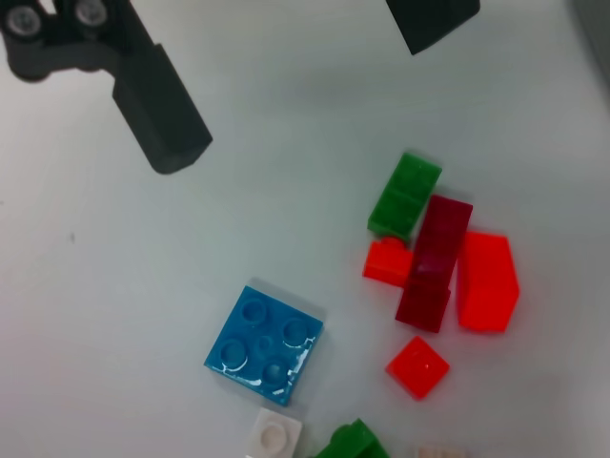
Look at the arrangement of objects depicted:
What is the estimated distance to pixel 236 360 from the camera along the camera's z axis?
198mm

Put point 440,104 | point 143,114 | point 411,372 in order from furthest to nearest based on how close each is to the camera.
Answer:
point 440,104 → point 411,372 → point 143,114

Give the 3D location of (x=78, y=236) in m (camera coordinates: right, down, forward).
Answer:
(-0.089, 0.001, 0.222)

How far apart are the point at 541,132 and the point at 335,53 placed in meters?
0.091

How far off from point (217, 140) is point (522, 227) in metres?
0.125

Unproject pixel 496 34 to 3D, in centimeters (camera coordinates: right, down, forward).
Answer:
(8.0, -8.6, 25.2)

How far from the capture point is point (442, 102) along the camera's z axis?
24.1cm

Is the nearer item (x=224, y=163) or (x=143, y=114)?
(x=143, y=114)

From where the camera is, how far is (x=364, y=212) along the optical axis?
0.225m

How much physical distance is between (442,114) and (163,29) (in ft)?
0.412

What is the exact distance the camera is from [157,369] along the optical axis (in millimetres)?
206

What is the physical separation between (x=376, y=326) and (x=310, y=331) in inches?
1.01

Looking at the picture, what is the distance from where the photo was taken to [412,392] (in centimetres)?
19.8

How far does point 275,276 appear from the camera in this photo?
217 mm

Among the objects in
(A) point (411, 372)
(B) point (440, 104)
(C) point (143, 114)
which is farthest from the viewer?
(B) point (440, 104)

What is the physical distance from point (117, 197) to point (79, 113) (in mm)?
42

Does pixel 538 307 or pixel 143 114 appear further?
pixel 538 307

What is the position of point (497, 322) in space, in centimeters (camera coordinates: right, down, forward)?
(6.4, 3.0, 19.8)

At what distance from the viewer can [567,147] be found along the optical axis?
23.5cm

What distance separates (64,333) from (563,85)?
220 millimetres

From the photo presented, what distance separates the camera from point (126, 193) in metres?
0.228

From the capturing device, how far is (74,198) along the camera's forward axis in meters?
0.227

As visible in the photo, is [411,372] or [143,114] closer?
[143,114]
